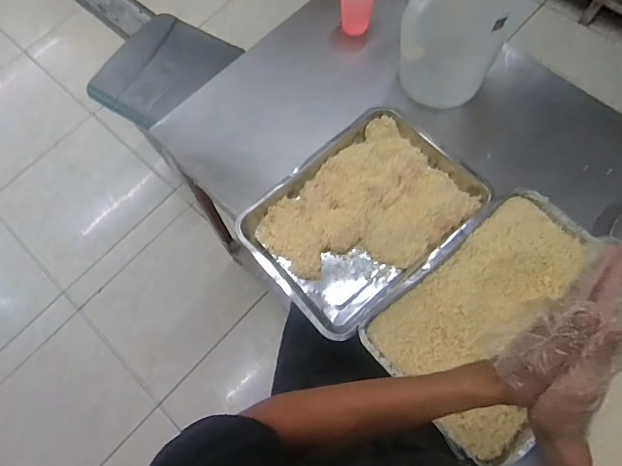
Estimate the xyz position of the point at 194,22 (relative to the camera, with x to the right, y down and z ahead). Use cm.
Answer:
(-56.7, -102.3, 203.8)

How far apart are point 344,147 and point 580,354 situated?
557mm

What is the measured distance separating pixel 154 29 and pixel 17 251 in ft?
3.542

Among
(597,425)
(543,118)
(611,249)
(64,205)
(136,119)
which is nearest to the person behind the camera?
(611,249)

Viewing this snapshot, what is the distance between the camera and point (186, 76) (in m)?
1.351

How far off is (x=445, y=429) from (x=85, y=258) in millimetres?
1577

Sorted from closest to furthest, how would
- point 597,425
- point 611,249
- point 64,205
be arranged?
point 611,249 → point 597,425 → point 64,205

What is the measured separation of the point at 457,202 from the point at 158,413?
124.0 centimetres

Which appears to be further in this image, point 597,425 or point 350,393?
point 597,425

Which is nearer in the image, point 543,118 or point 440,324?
point 440,324

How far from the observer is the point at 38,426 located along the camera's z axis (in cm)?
143.3

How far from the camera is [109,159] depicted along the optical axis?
1.752 metres

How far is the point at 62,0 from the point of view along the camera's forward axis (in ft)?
6.989

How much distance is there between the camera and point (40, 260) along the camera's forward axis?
5.543 feet

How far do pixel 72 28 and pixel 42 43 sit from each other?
16.8 cm

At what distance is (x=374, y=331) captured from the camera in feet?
2.180

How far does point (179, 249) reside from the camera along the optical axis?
158.4 centimetres

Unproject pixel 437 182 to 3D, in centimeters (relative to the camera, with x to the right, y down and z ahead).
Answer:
(22.7, -9.0, 77.5)

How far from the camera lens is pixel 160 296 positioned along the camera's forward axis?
1556 millimetres

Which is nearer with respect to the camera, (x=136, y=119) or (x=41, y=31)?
(x=136, y=119)

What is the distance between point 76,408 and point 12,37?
6.104ft

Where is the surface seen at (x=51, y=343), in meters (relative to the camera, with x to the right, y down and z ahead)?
(-0.971, 0.413, 1.529)

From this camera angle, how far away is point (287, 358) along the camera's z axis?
2.490 feet
